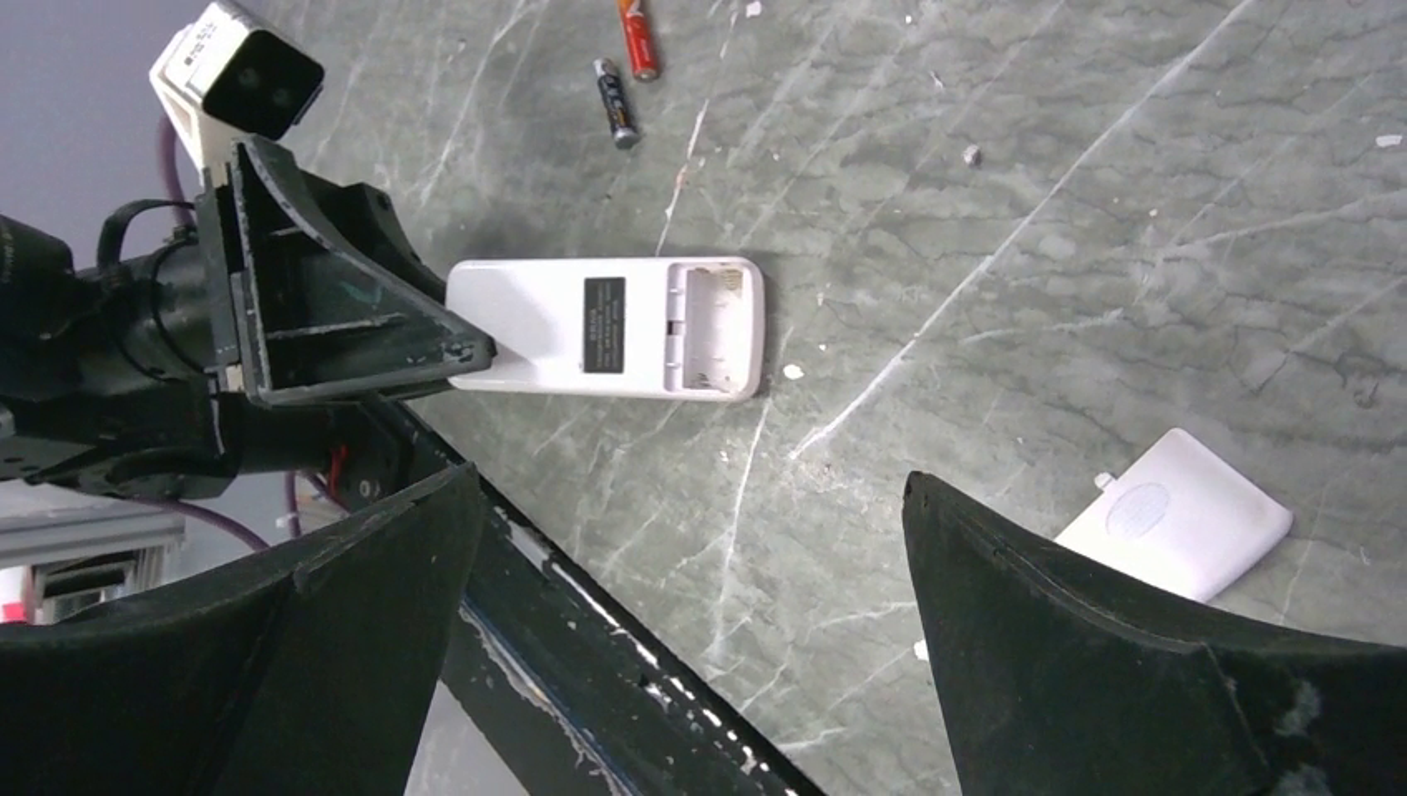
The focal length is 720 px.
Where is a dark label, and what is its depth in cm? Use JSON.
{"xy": [603, 319], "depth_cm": 27.8}
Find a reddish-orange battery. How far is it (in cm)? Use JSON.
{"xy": [647, 58], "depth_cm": 30.5}
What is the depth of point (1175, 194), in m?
0.19
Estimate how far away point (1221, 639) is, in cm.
6.4
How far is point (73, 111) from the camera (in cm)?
54.4
